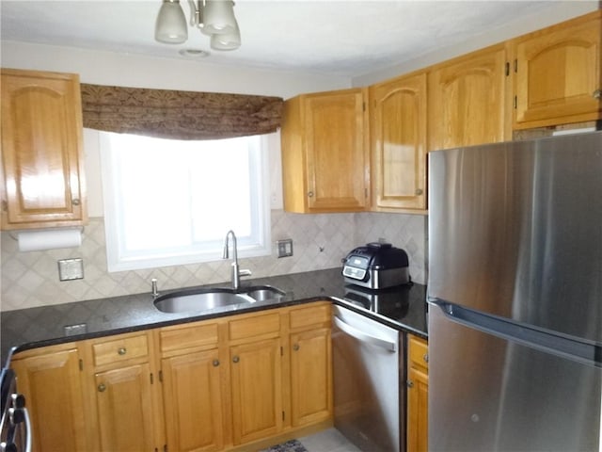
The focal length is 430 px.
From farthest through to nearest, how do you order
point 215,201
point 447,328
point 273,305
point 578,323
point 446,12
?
point 215,201 > point 273,305 > point 446,12 > point 447,328 > point 578,323

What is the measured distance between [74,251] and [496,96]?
231 centimetres

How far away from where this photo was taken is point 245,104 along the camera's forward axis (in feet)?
9.09

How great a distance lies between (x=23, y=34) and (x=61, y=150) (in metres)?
0.63

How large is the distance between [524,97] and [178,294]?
209 cm

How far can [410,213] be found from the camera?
2.40 meters

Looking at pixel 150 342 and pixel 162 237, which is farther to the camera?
pixel 162 237

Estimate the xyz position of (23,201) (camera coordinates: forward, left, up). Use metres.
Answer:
(2.00, 1.29, 0.11)

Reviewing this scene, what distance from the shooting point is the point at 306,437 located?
256 centimetres

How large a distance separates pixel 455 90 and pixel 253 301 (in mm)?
1574

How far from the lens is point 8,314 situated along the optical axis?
2.22 meters

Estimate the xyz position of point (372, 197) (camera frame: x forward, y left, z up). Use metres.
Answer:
(2.68, -0.45, 0.18)

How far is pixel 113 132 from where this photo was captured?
242 centimetres

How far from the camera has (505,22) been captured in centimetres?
213

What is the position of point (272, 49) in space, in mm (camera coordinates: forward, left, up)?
(2449, 163, 1005)

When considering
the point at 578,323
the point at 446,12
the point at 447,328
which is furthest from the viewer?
the point at 446,12

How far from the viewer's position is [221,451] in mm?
2285

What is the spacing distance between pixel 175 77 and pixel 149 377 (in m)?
1.72

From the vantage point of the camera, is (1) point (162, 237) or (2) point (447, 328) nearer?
(2) point (447, 328)

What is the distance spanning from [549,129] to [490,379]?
1.10 meters

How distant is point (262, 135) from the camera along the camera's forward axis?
290cm

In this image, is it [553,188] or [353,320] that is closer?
[553,188]

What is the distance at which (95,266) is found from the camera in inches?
97.5
